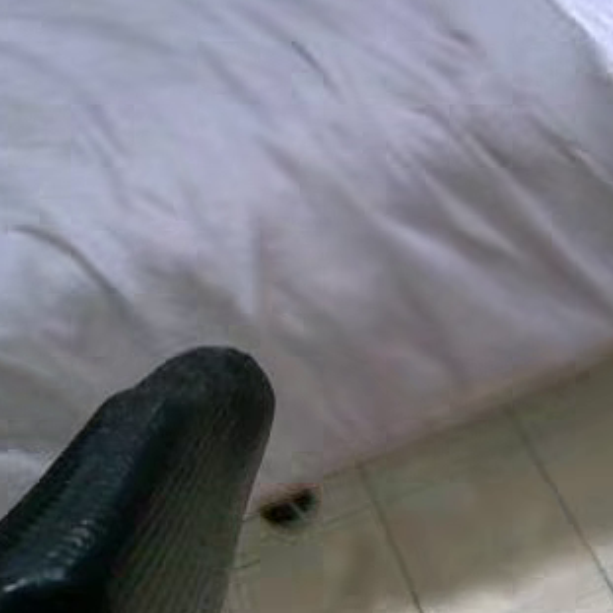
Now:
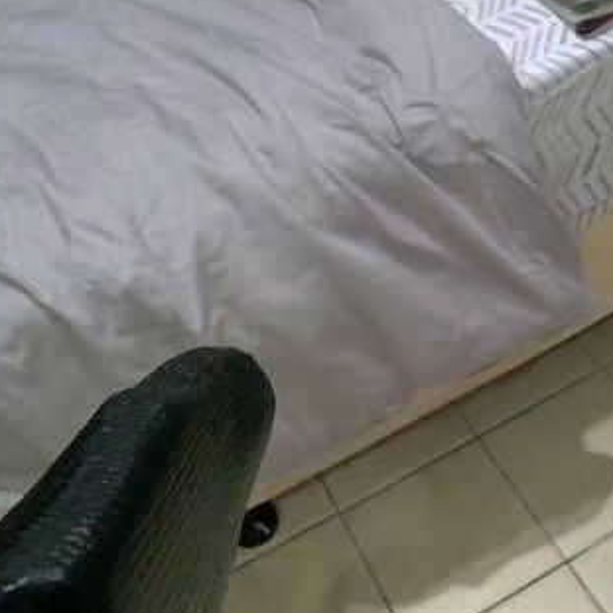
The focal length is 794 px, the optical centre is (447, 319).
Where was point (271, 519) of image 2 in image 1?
[307, 506]
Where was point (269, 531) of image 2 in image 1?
[305, 518]
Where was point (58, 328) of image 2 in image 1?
[108, 298]
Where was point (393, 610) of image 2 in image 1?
[421, 607]
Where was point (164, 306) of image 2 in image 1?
[218, 285]
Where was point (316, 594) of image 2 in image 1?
[346, 583]
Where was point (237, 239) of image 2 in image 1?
[298, 220]
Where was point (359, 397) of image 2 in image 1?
[410, 393]
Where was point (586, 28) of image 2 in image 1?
out of view
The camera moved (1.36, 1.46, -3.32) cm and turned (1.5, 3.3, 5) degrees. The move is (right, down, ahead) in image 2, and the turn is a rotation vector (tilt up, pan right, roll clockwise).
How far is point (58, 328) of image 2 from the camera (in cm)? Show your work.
Match in image 1: (108, 298)
Lens distortion: small
Without the rotation = (108, 298) rotated by (-1.5, -3.3, -5) degrees = (53, 351)
Shift in y = 351 - 328 = 23 px
Pixels from centre = 351 - 319 = 32 px
Depth = (focal length × move down - pixels from centre × move ahead) / shift = (794 × 1.46 - 32 × (-3.32)) / 23 = (1159.24 - (-106.24)) / 23 = 1265.48 / 23 = 55.0 cm
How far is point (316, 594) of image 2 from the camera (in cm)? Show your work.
Match in image 1: (346, 583)
Lens distortion: small
Without the rotation = (346, 583) rotated by (-1.5, -3.3, -5) degrees = (323, 619)
Shift in y = 619 - 594 = 25 px
Pixels from centre = 619 - 319 = 300 px
Depth = (focal length × move down - pixels from centre × move ahead) / shift = (794 × 1.46 - 300 × (-3.32)) / 25 = (1159.24 - (-996)) / 25 = 2155.24 / 25 = 86.2 cm
